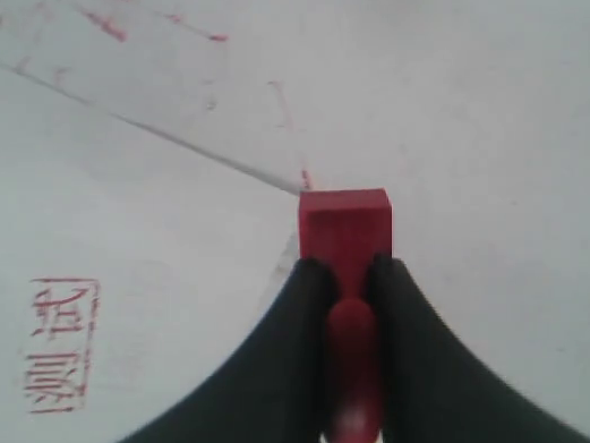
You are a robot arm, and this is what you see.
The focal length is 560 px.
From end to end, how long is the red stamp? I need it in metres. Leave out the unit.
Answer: 0.041
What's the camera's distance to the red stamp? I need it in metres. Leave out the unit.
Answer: 0.173
